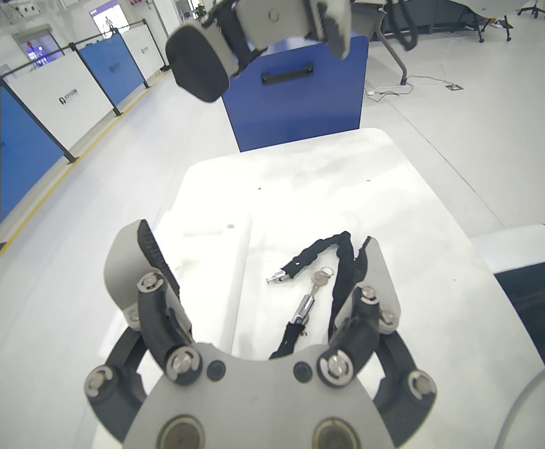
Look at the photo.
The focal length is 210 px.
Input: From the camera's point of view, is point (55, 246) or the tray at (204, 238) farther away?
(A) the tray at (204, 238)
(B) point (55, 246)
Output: B
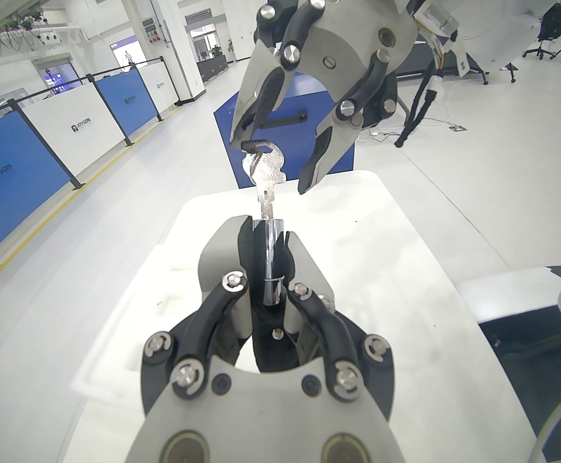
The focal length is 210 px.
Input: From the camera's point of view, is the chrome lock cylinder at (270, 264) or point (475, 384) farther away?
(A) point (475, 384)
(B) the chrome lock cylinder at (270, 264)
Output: A
